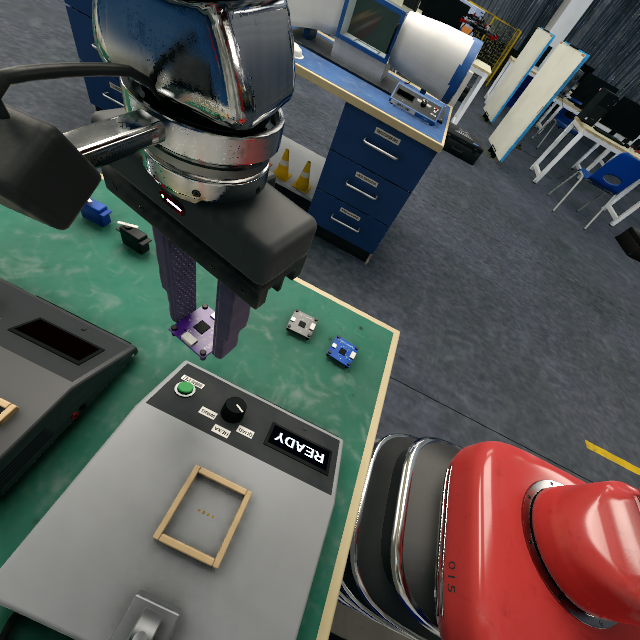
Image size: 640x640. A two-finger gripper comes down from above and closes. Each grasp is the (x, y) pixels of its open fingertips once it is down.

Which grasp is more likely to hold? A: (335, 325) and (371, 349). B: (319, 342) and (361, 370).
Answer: B

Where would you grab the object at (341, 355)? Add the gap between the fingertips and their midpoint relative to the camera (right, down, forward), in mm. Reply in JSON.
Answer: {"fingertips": [[325, 341], [358, 361]], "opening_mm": 68, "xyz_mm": [38, 56, 523]}

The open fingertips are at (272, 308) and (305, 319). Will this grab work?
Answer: No

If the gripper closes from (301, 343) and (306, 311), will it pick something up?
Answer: Yes

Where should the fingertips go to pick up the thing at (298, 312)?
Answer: [[284, 315], [318, 332]]

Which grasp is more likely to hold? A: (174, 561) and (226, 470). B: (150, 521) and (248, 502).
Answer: A

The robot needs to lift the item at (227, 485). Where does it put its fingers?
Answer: [[163, 500], [248, 525]]

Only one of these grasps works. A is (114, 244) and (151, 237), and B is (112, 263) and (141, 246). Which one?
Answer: A

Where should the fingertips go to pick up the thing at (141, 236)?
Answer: [[111, 229], [156, 255]]

